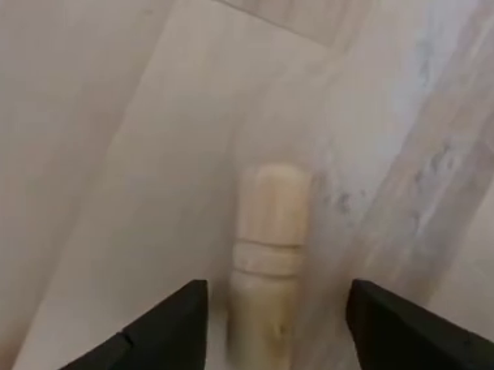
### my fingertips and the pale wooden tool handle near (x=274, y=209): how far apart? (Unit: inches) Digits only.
1.0

